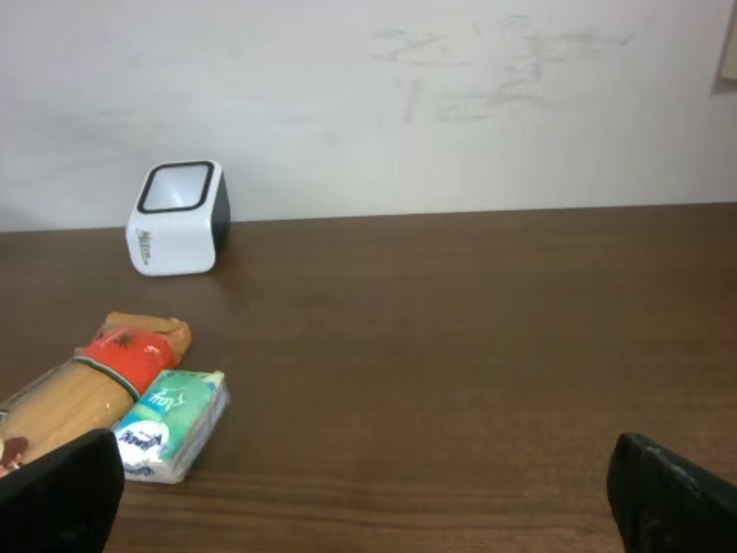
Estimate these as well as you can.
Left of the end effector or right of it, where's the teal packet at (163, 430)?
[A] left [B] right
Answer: A
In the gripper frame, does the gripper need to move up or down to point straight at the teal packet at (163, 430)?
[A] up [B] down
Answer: B
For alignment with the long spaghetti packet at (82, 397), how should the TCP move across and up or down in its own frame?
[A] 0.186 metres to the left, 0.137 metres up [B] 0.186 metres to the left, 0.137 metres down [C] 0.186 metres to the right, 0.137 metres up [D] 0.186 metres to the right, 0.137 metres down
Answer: B
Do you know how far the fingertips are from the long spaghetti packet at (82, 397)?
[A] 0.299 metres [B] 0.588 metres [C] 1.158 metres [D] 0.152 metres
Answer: A
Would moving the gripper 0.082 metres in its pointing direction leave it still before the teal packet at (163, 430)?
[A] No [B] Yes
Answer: B
